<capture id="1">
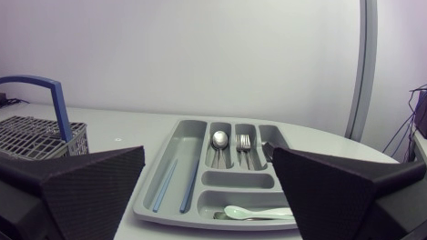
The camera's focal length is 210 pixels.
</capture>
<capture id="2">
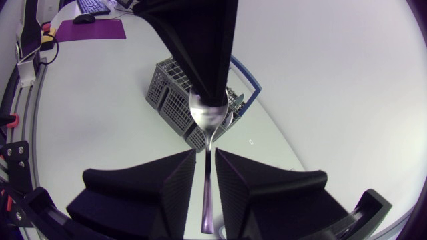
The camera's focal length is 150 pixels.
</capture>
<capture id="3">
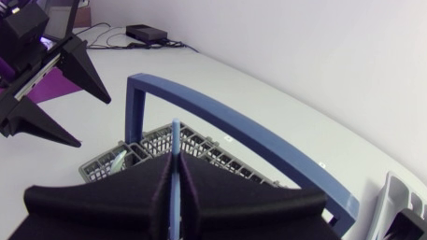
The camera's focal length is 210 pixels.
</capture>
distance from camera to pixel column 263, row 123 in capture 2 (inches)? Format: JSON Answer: {"value_in": 25.2}
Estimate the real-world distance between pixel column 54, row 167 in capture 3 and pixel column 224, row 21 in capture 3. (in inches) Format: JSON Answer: {"value_in": 30.9}
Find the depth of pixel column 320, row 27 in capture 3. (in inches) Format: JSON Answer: {"value_in": 22.7}
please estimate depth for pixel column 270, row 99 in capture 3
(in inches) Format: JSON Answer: {"value_in": 26.4}
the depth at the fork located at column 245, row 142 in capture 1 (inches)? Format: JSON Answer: {"value_in": 21.9}
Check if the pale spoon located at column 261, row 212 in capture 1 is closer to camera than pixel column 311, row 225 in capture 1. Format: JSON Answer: {"value": false}
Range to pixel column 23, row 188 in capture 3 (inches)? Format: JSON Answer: {"value_in": 9.2}
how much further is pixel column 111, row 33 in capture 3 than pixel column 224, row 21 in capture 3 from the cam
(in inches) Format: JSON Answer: {"value_in": 10.2}
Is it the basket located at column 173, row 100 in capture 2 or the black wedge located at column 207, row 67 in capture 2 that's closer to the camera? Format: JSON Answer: {"value": "black wedge"}
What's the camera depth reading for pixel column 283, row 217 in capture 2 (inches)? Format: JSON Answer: {"value_in": 1.2}
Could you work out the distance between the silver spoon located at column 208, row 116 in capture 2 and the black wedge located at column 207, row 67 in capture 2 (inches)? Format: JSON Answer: {"value_in": 1.5}
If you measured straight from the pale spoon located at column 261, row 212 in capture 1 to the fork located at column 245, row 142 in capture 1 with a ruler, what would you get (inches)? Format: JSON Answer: {"value_in": 10.4}
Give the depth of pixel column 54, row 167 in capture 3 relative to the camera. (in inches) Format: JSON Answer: {"value_in": 11.5}
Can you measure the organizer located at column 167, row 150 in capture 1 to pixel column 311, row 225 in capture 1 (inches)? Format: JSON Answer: {"value_in": 15.2}
